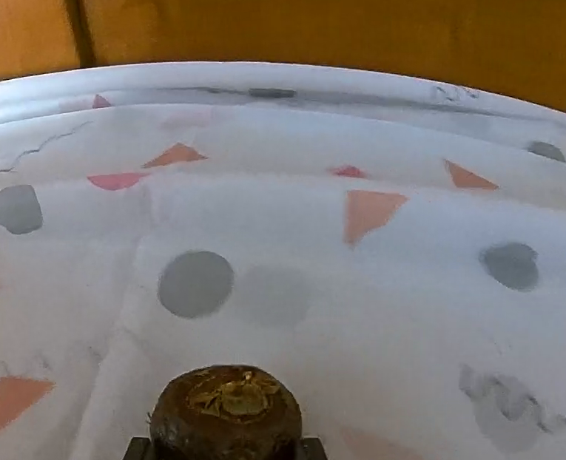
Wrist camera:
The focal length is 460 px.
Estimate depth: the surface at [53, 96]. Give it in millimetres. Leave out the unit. 300
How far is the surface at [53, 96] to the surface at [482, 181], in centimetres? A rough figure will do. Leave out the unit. 29
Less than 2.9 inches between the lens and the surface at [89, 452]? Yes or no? no
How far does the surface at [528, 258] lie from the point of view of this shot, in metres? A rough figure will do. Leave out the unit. 0.19
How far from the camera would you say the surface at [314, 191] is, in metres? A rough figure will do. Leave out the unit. 0.19
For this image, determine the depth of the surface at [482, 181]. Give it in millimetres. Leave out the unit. 244
